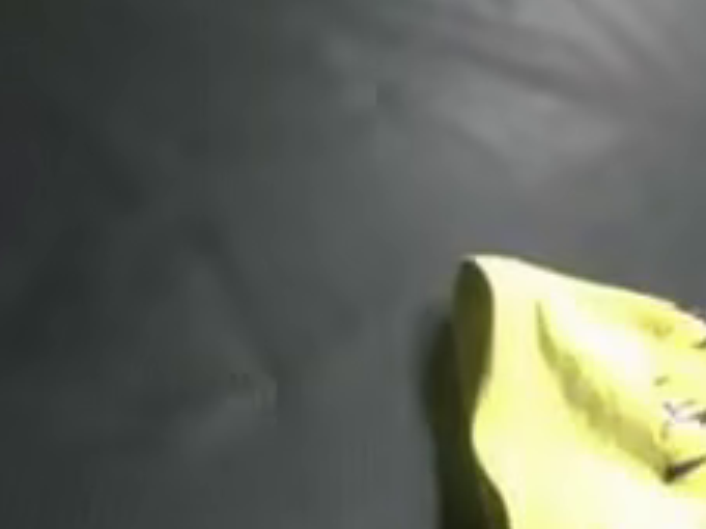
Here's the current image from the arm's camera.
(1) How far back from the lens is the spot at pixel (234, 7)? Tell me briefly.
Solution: Approximately 39.8 centimetres.
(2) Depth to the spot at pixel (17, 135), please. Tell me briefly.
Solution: It's about 31.8 centimetres away.
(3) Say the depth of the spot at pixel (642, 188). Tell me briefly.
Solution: Roughly 37.5 centimetres from the viewpoint.
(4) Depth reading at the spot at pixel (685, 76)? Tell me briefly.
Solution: Roughly 45.0 centimetres.
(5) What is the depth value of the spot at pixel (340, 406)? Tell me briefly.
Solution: Its depth is about 26.6 centimetres.
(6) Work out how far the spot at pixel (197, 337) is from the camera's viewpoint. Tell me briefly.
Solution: Its depth is about 27.5 centimetres.
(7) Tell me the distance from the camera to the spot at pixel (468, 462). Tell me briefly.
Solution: 26.1 centimetres, roughly.
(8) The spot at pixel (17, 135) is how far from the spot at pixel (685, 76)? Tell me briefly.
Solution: ~28.0 centimetres
